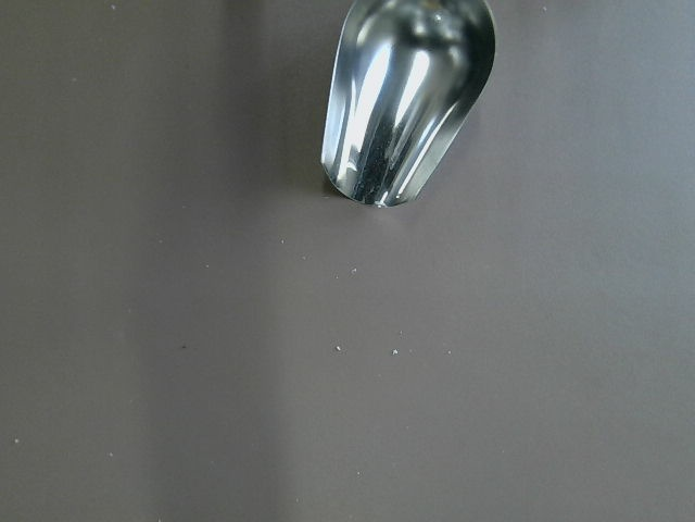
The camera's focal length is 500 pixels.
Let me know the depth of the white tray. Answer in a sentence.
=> I don't see any white tray in this image.
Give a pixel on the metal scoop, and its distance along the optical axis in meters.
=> x=408, y=99, 0.328 m
